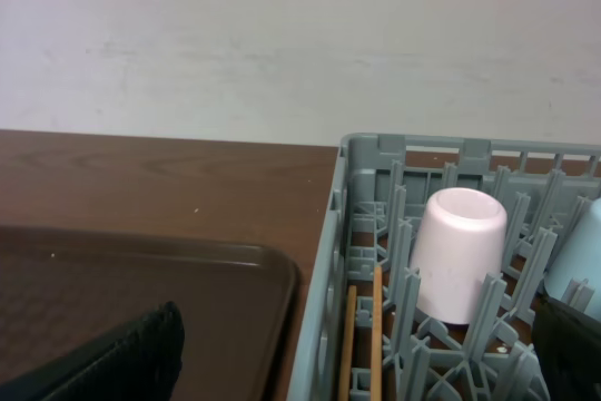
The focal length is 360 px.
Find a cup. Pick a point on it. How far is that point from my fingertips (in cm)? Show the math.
Where the fingertips would meet: at (348, 331), depth ≈ 9.5 cm
Cup: at (457, 250), depth ≈ 24.3 cm
Ahead = object depth − fingertip depth = 24.3 − 9.5 = 14.8 cm
Right of the fingertips ≈ 7.3 cm
Down from the fingertips ≈ 0.0 cm
Straight-line distance = √(ahead² + right² + down²) = √(14.8² + 7.3² + 0.0²) = 16.5 cm
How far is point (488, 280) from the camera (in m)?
0.223
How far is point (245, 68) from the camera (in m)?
0.553
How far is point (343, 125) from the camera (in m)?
0.587
